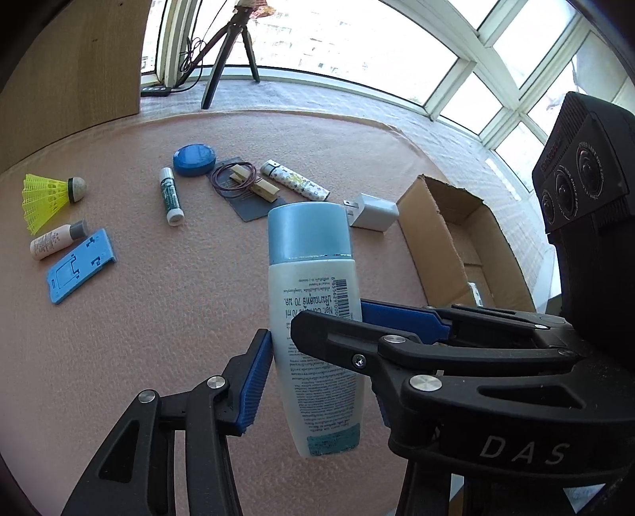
If I'm looking through this camera, how far away is the white charger at (369, 212)?
A) 9.7 in B) 16.5 in
Answer:
A)
Actual length of the light blue cap at (305, 232), please.
A) 3.2 in B) 1.6 in
Answer:
B)
